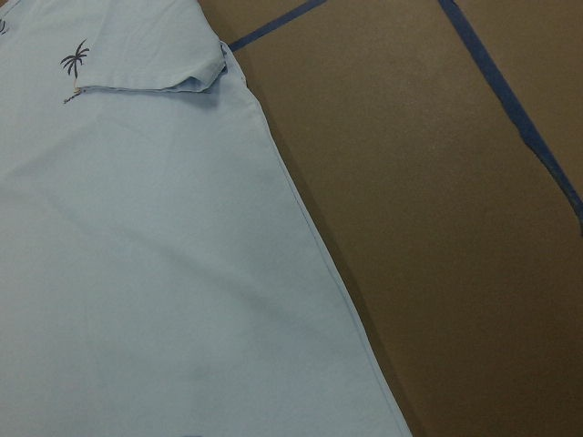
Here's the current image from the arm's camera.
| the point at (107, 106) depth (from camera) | 0.408 m. |
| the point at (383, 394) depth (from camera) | 0.244 m. |
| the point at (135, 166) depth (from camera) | 0.368 m. |
